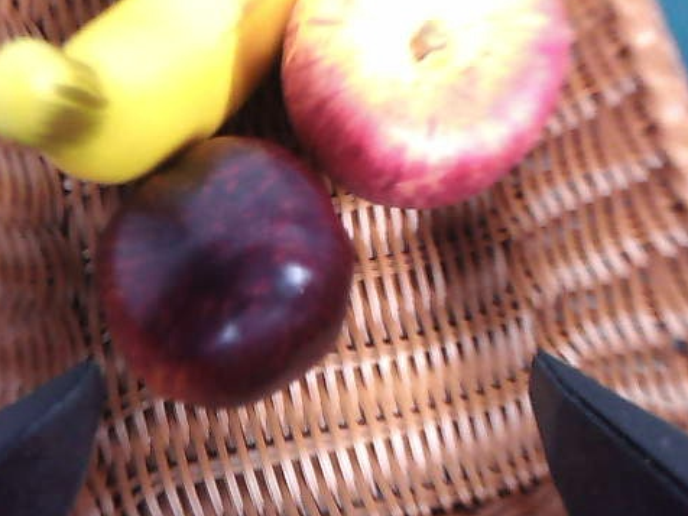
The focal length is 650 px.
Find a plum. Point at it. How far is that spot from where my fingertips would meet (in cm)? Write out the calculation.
Where the fingertips would meet: pixel (324, 375), depth ~ 12.3 cm
Plum: pixel (224, 268), depth ~ 13.2 cm
Forward = object depth - fingertip depth = 13.2 - 12.3 = 0.9 cm
Right of the fingertips ~ -2.0 cm
Down from the fingertips ~ -2.0 cm
Distance = sqrt(forward**2 + right**2 + down**2) = sqrt(0.9**2 + (-2.0)**2 + (-2.0)**2) = 3.0 cm
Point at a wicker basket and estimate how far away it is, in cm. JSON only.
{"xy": [467, 349], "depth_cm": 19.7}
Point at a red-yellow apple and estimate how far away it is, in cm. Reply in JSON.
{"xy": [424, 49], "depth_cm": 14.8}
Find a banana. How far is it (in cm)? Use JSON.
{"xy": [171, 35], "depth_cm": 14.9}
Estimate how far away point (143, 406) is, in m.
0.185
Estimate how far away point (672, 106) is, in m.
0.163
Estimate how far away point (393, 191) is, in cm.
15.4
